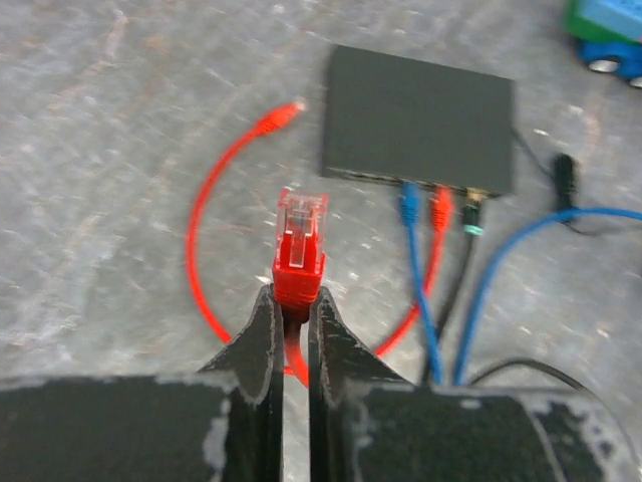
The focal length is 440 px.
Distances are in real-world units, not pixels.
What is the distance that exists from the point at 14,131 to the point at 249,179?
0.166 metres

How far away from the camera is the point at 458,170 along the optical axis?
1.139ft

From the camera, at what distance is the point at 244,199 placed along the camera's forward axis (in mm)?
326

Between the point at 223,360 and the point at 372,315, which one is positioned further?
the point at 372,315

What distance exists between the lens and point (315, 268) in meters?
0.116

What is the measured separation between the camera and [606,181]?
0.414 meters

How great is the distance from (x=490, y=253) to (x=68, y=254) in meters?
0.326

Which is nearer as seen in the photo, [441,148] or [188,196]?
[188,196]

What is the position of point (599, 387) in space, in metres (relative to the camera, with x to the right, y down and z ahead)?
(0.240, 0.126, 0.380)

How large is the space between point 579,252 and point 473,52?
20.3 centimetres

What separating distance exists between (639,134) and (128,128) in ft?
1.530

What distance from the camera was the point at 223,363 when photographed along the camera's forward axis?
8.2cm

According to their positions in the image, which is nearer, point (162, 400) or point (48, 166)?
point (162, 400)

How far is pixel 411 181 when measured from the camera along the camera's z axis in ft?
1.116

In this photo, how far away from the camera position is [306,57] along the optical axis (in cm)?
35.5

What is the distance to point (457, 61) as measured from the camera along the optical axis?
15.40 inches

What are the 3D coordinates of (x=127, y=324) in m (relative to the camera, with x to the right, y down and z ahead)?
(-0.134, 0.058, 0.294)
